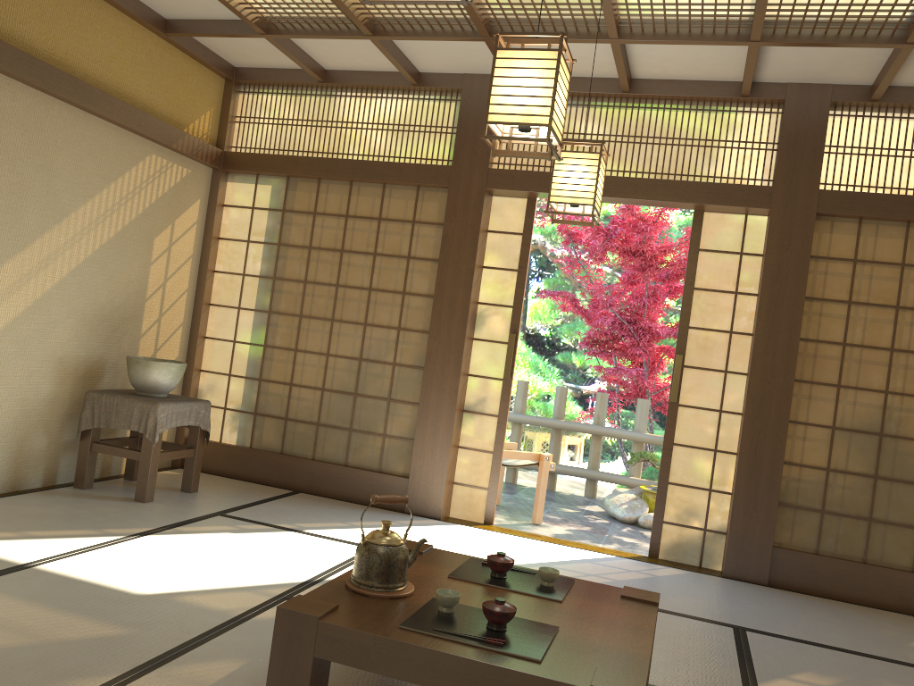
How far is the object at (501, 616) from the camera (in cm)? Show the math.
Opposite edges: (481, 609), (516, 609)
Real size ≈ 9.9 cm
Apparent size = 516 - 481 = 35 px
Focal length ≈ 790 px
Depth = focal length · real size / apparent size = 790 · 9.9 / 35 = 223.5 cm
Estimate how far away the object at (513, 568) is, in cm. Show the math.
Opposite edges: (481, 563), (537, 571)
Real size ≈ 21.2 cm
Apparent size = √((537 - 481)² + (571 - 563)²) = 57 px
Depth = focal length · real size / apparent size = 790 · 21.2 / 57 = 293.8 cm
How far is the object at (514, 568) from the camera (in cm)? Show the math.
Opposite edges: (481, 563), (537, 571)
Real size ≈ 20.9 cm
Apparent size = √((537 - 481)² + (571 - 563)²) = 57 px
Depth = focal length · real size / apparent size = 790 · 20.9 / 57 = 289.7 cm
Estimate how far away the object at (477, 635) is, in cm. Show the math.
Opposite edges: (413, 612), (549, 646)
Real size ≈ 39.9 cm
Apparent size = √((549 - 413)² + (646 - 612)²) = 140 px
Depth = focal length · real size / apparent size = 790 · 39.9 / 140 = 225.2 cm
